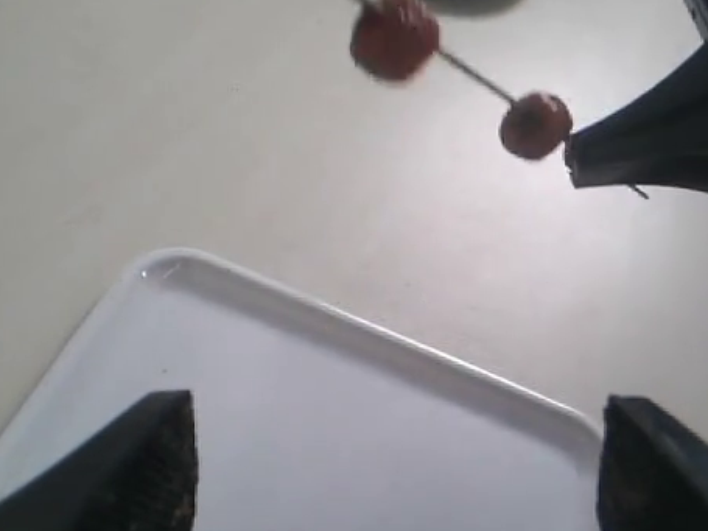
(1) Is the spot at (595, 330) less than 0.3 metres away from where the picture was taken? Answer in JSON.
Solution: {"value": false}
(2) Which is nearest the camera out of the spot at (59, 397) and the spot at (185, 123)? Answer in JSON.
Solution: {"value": "spot at (59, 397)"}
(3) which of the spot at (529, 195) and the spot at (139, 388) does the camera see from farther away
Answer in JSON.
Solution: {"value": "spot at (529, 195)"}
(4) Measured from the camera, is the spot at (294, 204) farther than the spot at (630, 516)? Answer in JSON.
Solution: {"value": true}
